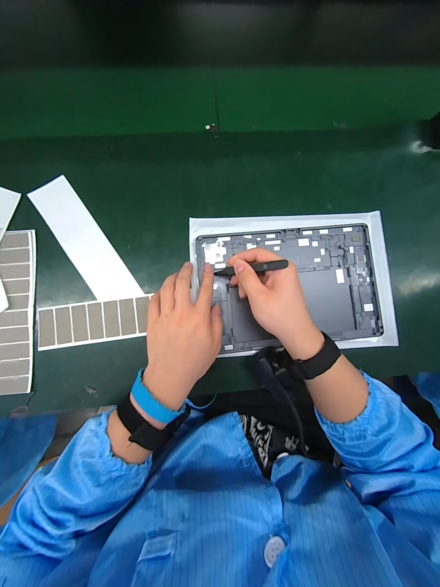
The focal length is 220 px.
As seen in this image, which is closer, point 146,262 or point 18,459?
point 146,262

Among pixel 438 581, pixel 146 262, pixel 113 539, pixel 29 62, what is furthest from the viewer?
pixel 29 62

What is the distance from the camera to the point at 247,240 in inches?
12.63

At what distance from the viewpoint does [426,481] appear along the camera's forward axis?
0.226m

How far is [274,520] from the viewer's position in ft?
0.678

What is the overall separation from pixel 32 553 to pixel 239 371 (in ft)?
0.857

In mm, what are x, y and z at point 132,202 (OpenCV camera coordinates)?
(-129, -134, 324)

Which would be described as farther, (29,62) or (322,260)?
(29,62)

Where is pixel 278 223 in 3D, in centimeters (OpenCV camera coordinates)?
(8.6, -10.4, 32.4)

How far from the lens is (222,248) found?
318mm

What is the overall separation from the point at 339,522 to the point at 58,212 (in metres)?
0.488

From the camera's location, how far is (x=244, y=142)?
0.340 metres

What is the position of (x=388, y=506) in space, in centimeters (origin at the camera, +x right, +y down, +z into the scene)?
(17.5, 22.1, 22.8)

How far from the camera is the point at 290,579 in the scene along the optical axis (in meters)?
0.170

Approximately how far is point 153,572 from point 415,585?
0.634ft

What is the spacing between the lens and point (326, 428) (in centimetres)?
28.7

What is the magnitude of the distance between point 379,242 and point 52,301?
482 millimetres

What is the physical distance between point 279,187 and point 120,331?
31.7cm

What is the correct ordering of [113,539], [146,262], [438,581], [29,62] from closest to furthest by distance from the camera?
[438,581] → [113,539] → [146,262] → [29,62]

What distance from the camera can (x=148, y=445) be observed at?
0.240 meters

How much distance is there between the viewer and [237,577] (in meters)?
0.171

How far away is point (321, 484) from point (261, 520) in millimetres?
114

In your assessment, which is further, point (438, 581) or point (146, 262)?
point (146, 262)
